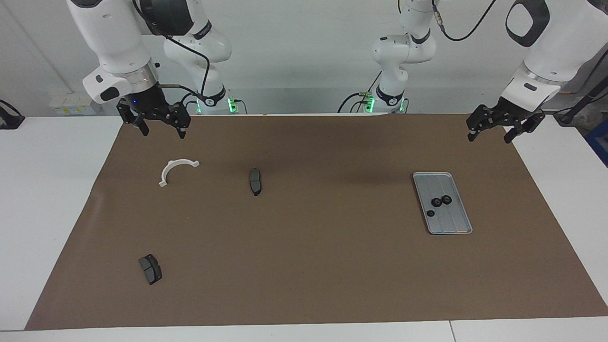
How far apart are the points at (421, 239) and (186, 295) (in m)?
0.723
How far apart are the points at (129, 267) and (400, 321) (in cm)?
78.5
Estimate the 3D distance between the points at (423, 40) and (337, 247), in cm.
81.2
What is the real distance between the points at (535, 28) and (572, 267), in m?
0.777
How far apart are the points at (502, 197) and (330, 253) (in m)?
0.653
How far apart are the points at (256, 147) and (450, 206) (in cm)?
72.9
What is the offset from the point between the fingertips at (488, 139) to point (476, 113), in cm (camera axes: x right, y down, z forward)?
-6.7, -5.3, -6.4
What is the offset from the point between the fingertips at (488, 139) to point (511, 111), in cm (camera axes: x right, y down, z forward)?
-2.3, -4.7, -11.5
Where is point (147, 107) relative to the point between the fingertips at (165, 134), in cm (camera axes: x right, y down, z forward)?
2.1, -4.0, -12.2
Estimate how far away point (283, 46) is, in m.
1.663
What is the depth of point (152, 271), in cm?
84.8
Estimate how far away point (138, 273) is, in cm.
84.8
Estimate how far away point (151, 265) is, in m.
0.858
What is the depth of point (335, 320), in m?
0.788
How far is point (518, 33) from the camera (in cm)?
55.0
